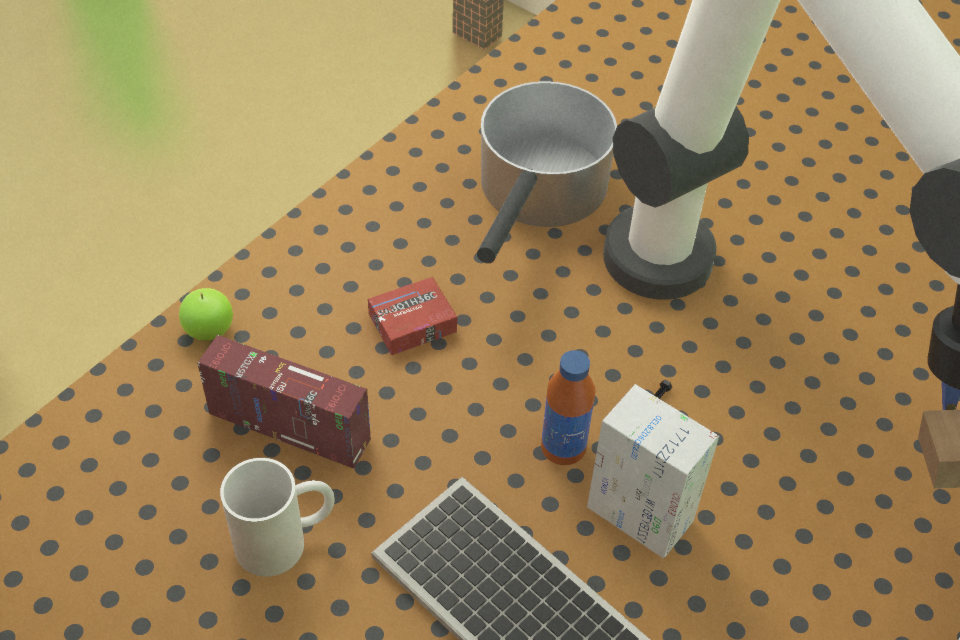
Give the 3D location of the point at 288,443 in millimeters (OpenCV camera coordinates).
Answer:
(-209, 134, 1391)

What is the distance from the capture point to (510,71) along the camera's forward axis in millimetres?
1799

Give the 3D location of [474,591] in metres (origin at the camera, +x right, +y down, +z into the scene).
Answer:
(-0.005, 0.269, 1.268)

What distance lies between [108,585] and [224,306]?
34.1 cm

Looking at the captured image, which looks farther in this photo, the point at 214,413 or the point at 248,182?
the point at 248,182

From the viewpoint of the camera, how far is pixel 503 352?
4.859ft

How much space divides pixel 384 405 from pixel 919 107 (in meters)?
0.656

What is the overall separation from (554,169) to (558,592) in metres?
0.616

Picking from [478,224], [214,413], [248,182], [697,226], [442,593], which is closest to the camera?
[442,593]

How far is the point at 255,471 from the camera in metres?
1.264

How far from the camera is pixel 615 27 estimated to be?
6.129ft

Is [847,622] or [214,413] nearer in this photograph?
[847,622]

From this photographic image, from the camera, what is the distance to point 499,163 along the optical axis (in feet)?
5.114

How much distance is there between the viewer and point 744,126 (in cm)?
140.6

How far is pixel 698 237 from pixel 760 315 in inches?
4.78

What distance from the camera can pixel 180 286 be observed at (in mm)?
2525

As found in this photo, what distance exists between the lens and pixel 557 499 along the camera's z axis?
4.453 ft

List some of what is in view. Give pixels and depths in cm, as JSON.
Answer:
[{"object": "pot", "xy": [543, 144], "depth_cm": 170.0}, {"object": "box", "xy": [412, 315], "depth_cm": 147.5}]
